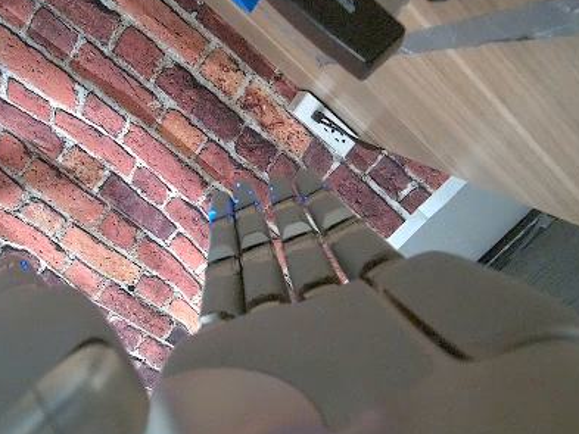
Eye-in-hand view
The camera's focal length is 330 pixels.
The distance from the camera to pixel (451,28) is 20.9 centimeters.
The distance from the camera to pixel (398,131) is 47.4 centimeters.
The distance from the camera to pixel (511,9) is 17.0 centimeters.
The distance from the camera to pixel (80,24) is 54.4 centimeters.
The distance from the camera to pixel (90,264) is 67.5 centimeters.
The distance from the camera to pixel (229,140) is 67.2 centimeters.
